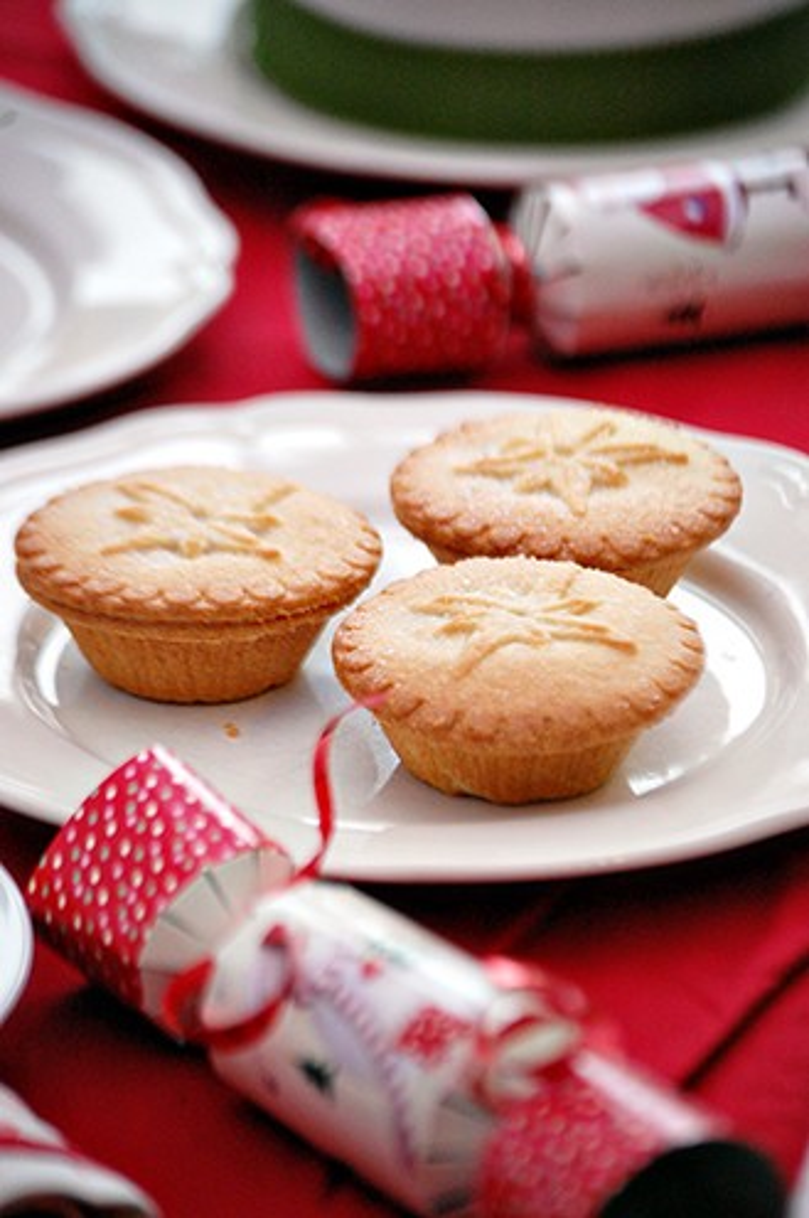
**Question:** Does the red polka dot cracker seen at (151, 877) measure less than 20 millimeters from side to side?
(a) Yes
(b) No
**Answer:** (b) No

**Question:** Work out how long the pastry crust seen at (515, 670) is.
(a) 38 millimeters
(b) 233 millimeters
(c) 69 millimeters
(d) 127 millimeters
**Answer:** (c) 69 millimeters

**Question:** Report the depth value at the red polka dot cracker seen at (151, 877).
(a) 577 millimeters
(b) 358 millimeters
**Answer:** (a) 577 millimeters

